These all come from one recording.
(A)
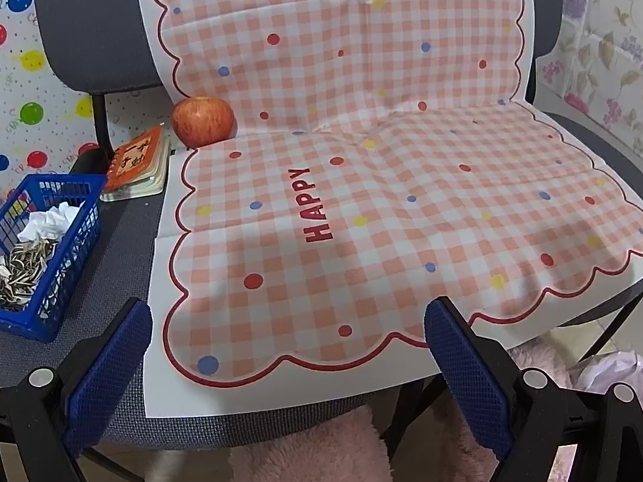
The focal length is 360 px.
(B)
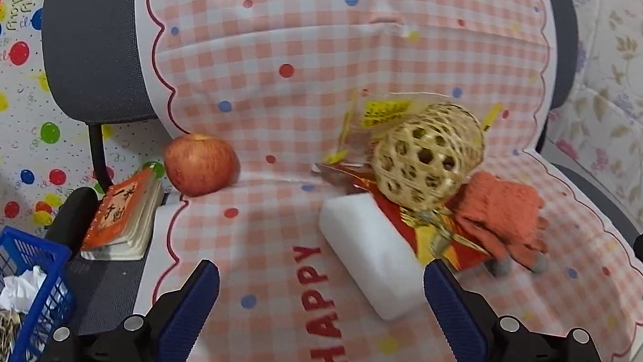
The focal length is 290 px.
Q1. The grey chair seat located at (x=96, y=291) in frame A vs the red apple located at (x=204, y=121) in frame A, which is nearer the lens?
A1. Pretty sure it's the grey chair seat.

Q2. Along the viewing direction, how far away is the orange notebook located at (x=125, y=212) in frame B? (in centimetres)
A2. 22.6cm or so.

